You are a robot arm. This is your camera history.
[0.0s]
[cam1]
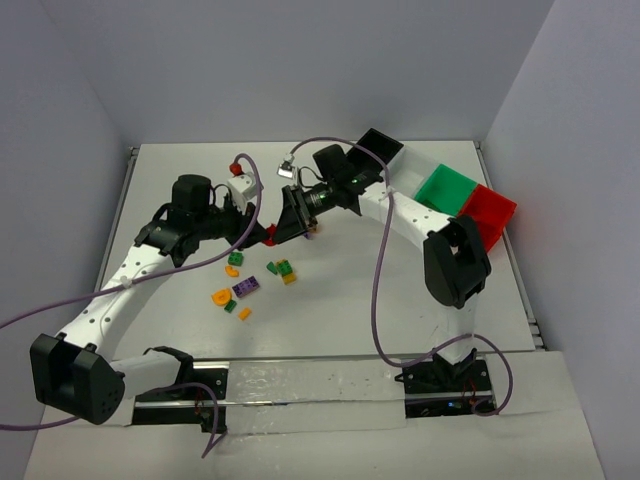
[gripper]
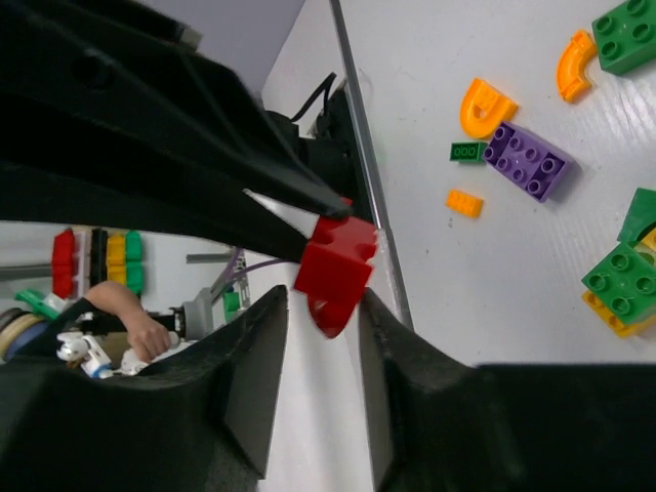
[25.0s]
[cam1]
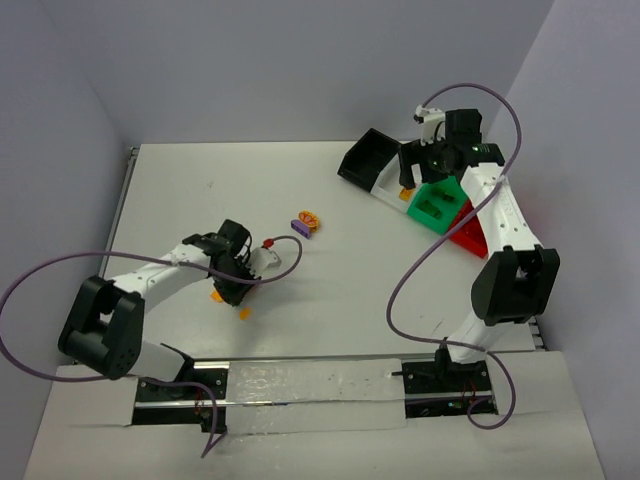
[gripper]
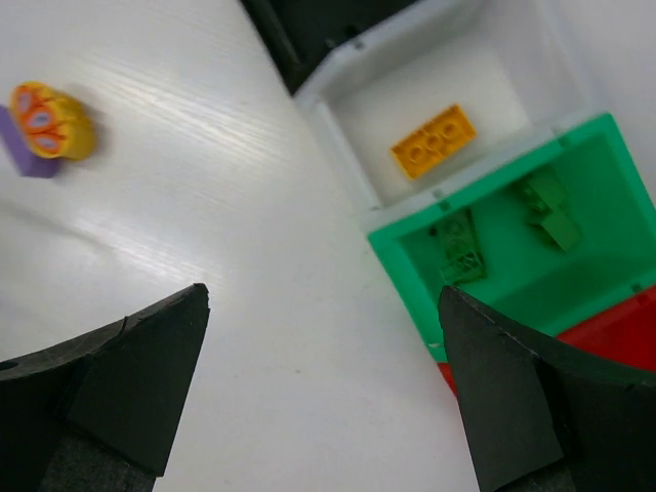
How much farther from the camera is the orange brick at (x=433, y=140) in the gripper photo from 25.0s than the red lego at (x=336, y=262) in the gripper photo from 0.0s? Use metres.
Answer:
0.21 m.
